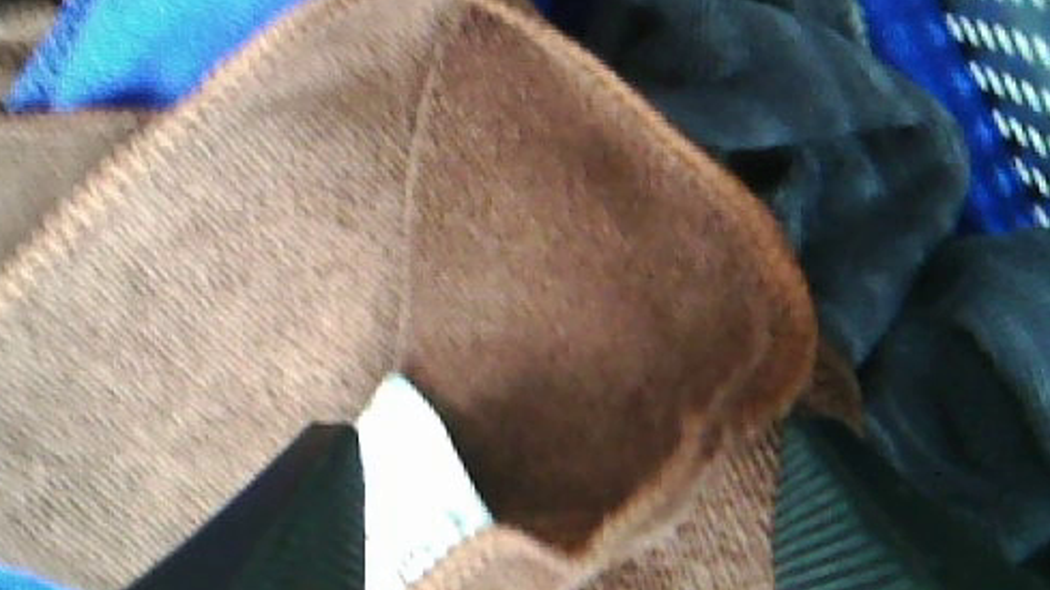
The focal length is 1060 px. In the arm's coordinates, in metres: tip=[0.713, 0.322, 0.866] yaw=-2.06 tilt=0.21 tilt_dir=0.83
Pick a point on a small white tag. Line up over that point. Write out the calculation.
Small white tag: at (424, 507)
Spot straight below the gripper: (607, 369)
Offset right in the picture ≈ -0.025 m
Offset up in the picture ≈ -0.020 m
Picture right, in the arm's axes = (cos(yaw), sin(yaw)) = (cos(-2.06), sin(-2.06)) = (-0.470, -0.883)
Picture up, in the arm's axes = (-sin(yaw), cos(yaw)) = (0.883, -0.470)
Move = offset right × picture right + offset up × picture up = -0.025 × (-0.470, -0.883) + (-0.020) × (0.883, -0.470) = (-0.006, 0.031) m
Goal = tip + move = (0.713, 0.322) + (-0.006, 0.031) = (0.707, 0.353) m
Distance to move = √((-0.006)² + 0.031²) = 0.032 m
Lined up before moving (within 0.02 m)? 0.032 ≥ 0.02, so no
